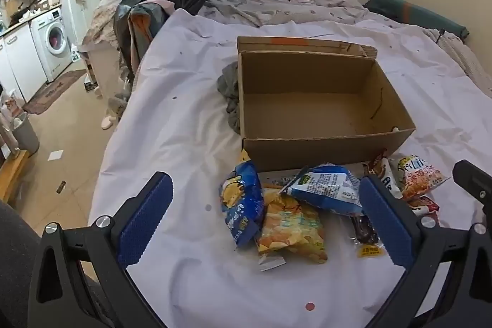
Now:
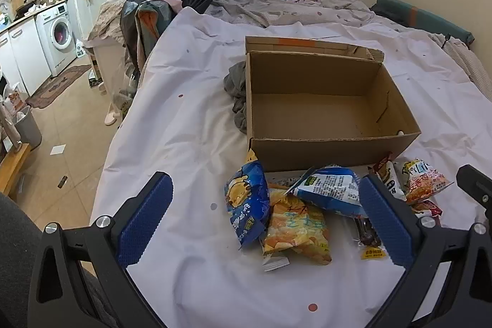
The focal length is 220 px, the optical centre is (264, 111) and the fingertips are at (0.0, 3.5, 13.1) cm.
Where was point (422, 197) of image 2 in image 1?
[418, 193]
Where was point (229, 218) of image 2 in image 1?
[224, 218]
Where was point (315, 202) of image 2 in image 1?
[309, 200]
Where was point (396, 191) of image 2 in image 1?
[392, 187]
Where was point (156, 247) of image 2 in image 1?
[154, 249]
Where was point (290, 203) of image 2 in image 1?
[284, 202]
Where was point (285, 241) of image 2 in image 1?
[280, 241]
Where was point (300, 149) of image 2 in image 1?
[293, 148]
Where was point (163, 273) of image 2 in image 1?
[160, 275]
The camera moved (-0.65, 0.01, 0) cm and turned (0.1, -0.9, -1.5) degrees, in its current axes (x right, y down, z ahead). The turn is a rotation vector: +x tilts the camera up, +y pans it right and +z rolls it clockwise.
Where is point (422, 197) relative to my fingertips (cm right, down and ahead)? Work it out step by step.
Match in image 1: (418, 193)
Lens distortion: too large to triangulate
Depth ≈ 23.9 cm
Right of the camera ≈ 22.7 cm
Down from the camera ≈ 12.3 cm
Offset = (right, down, depth) − fingertips = (22.7, 12.3, 23.9) − (0.0, 3.5, 13.1) = (22.7, 8.8, 10.8) cm
Would the fingertips close on that exact spot? no
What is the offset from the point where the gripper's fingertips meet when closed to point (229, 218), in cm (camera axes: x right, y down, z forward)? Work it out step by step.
Match in image 1: (224, 218)
Lens distortion: too large to triangulate
Depth ≈ 26.5 cm
Right of the camera ≈ -4.7 cm
Down from the camera ≈ 14.1 cm
Offset = (right, down, depth) − fingertips = (-4.7, 14.1, 26.5) − (0.0, 3.5, 13.1) = (-4.7, 10.6, 13.4) cm
Would the fingertips close on that exact spot? no
